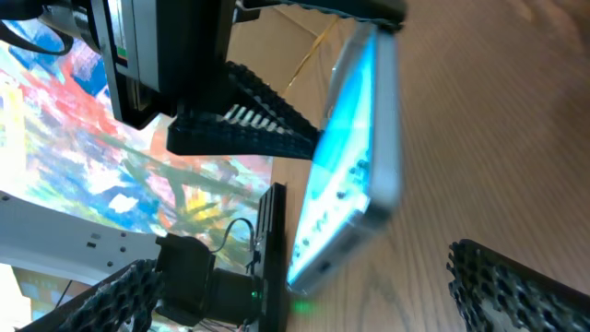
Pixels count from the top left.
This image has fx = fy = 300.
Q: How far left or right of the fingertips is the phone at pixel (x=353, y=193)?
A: 0.015 m to the right.
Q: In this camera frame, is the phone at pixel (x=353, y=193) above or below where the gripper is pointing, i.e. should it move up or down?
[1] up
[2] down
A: [1]
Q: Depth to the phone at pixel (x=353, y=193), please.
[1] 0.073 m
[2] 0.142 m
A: [1]
